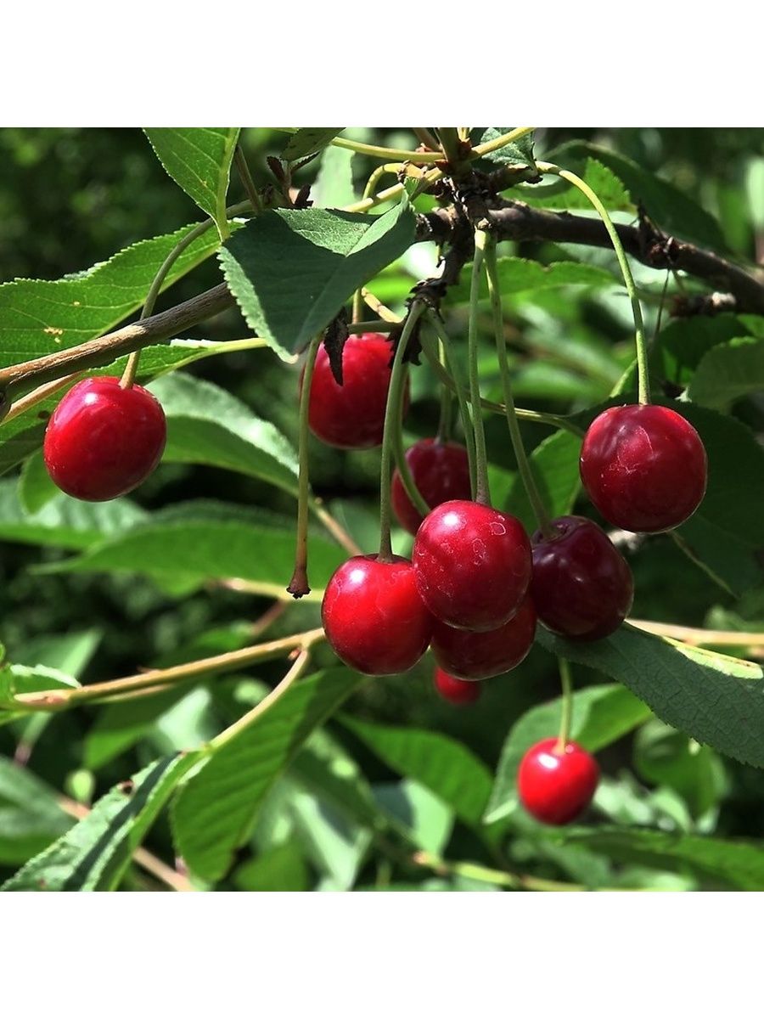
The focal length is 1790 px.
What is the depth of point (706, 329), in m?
0.356
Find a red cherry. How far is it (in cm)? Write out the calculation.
Position in the image: (472, 565)
Endpoints: (452, 499), (490, 628)
Span in the image = sqrt((490 - 452)^2 + (628 - 499)^2) = 134 px
True span: about 1.9 cm
Distance = focal length * true span / span in the image = 1790 * 1.9 / 134 = 25.4 cm
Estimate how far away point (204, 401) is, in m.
0.404
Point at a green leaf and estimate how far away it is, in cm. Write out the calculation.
Position in the image: (249, 773)
Endpoints: (182, 856), (335, 668)
Span in the image = sqrt((335 - 182)^2 + (856 - 668)^2) = 242 px
True span: about 5.0 cm
Distance = focal length * true span / span in the image = 1790 * 5.0 / 242 = 37.0 cm
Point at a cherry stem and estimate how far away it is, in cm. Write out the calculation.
Position in the image: (508, 396)
Endpoints: (488, 239), (545, 537)
Span in the image = sqrt((545 - 488)^2 + (537 - 239)^2) = 303 px
True span: about 4.8 cm
Distance = focal length * true span / span in the image = 1790 * 4.8 / 303 = 28.4 cm
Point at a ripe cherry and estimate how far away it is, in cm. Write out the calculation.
Position in the image: (643, 467)
Endpoints: (600, 413), (687, 518)
Span in the image = sqrt((687 - 600)^2 + (518 - 413)^2) = 136 px
True span: about 2.0 cm
Distance = focal length * true span / span in the image = 1790 * 2.0 / 136 = 26.3 cm
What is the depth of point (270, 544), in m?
0.439
